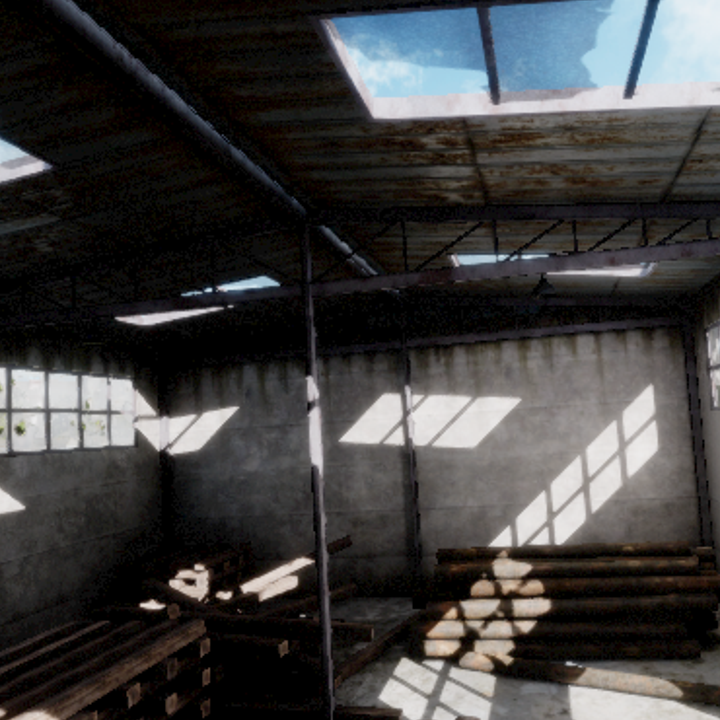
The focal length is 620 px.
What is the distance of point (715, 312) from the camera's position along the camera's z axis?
13856 mm

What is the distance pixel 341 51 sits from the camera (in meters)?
6.37

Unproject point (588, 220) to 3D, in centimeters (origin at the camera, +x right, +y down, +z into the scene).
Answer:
(371, -223, 974)

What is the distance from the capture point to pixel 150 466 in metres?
19.7

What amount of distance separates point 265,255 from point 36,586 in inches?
372

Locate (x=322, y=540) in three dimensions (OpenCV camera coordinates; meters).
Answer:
(-0.58, 3.00, 10.35)

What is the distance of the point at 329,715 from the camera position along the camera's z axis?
1003 centimetres

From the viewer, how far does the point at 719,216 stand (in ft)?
29.8

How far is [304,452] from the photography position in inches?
751

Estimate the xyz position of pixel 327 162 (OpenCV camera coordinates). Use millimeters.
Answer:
(-396, -2741, 8938)

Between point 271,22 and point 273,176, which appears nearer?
point 271,22

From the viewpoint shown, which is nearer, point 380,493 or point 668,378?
point 668,378

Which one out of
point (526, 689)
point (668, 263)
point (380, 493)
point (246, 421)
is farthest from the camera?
point (246, 421)

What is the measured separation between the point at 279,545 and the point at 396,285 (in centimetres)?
1137

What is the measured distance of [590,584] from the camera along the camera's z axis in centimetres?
1221

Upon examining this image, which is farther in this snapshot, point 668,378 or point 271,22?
point 668,378

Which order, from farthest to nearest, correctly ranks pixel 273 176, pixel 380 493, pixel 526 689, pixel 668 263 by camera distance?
pixel 380 493, pixel 668 263, pixel 526 689, pixel 273 176

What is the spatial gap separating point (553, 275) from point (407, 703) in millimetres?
9649

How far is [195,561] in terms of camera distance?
17407mm

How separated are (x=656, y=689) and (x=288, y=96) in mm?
10602

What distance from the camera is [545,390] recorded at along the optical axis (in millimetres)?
17149

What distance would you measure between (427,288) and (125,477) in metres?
10.1

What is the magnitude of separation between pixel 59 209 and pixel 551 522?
1371cm
